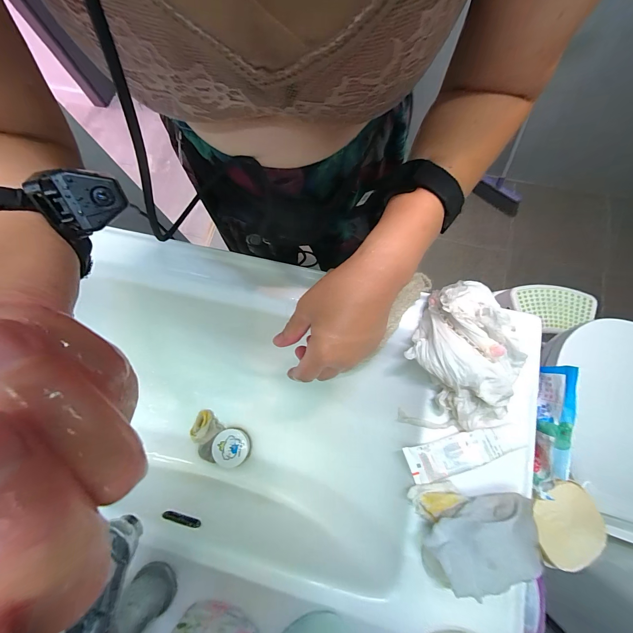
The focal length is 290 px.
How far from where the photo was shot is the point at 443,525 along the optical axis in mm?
300

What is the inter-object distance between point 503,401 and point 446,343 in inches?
3.53

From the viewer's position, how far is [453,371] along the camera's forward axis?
12.92 inches

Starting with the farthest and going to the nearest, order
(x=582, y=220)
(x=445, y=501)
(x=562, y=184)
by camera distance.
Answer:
(x=562, y=184)
(x=582, y=220)
(x=445, y=501)

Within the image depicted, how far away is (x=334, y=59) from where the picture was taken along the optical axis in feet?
0.547

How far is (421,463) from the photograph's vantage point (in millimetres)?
350

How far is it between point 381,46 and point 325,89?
0.039 metres

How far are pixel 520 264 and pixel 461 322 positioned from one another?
123.0 cm

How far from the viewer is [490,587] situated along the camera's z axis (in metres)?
0.265

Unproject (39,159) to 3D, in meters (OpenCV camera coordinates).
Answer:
(-0.196, -0.111, 0.203)

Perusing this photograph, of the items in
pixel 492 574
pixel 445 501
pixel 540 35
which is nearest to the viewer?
pixel 540 35

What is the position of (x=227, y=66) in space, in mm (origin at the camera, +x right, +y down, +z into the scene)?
(-55, -154, 178)

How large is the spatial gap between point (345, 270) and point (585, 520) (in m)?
0.401

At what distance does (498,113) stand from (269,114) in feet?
0.623

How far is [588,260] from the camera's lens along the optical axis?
3.790 feet

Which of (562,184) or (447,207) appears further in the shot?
(562,184)

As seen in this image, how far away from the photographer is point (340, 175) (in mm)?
354

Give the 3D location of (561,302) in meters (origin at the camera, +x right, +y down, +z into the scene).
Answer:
(0.939, -0.052, 1.103)

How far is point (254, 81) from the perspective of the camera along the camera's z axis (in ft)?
0.607

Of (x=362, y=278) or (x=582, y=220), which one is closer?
(x=362, y=278)

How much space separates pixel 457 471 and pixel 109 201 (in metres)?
0.418

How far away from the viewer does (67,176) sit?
0.160 m

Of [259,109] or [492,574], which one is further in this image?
[492,574]
